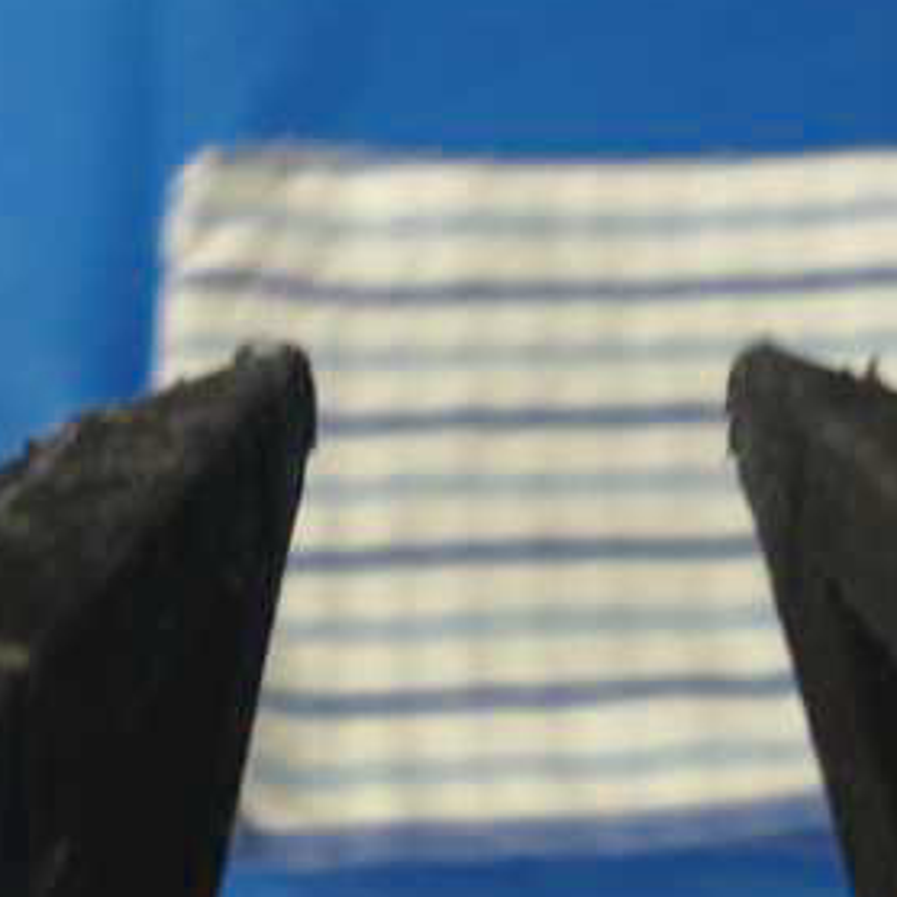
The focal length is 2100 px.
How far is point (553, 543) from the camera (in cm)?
38.0
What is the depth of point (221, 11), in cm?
44.8
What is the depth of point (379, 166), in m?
0.41
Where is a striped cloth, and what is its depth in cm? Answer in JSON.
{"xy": [592, 463], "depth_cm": 38.7}
